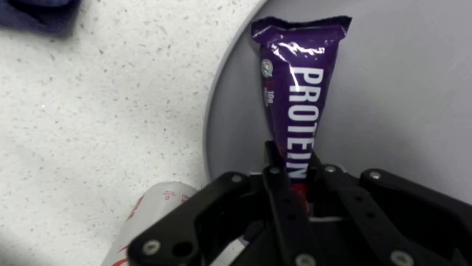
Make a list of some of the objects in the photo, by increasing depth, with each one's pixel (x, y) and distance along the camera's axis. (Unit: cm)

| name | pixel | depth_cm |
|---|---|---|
| gray plate | [399, 101] | 16.9 |
| white can | [161, 199] | 18.2 |

